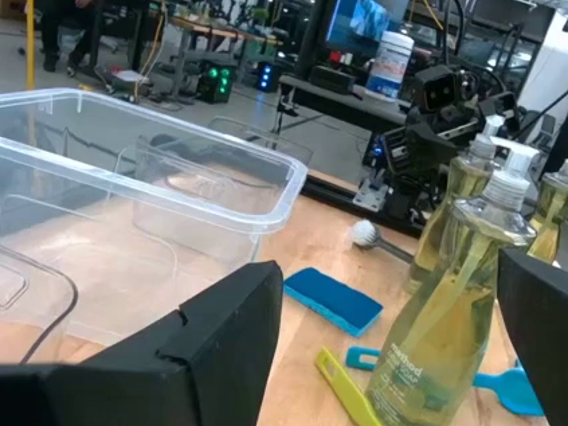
To reach the bottle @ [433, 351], does the blue sponge need to go left or right, judging by the image?
Right.
Would getting the bottle to the blue sponge involve moving it closer to the camera or farther from the camera?
Farther.
